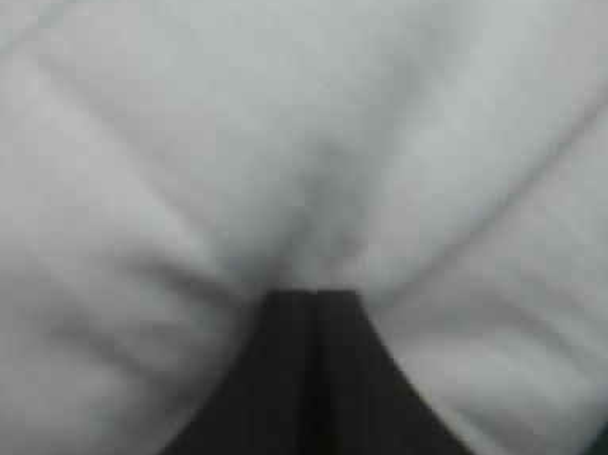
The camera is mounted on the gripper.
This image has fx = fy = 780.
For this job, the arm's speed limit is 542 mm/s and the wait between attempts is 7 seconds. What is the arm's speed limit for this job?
The arm's speed limit is 542 mm/s.

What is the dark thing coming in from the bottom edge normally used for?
It is a gripper, normally used for grasping and holding things.

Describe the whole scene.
Pale grey or white fabric with soft creases fills almost the whole view. A dark gripper comes in from the bottom edge, and a bit of something dark shows in the bottom right corner. The picture is blurry.

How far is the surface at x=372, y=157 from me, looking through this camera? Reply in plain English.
0.125 m, roughly.

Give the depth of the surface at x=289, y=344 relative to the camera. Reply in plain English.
0.099 m.

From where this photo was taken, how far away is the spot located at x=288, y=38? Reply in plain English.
Somewhere near 0.121 m.

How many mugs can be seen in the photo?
There are no mugs in the photo.

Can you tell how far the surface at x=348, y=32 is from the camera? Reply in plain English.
I'd say 0.122 m.

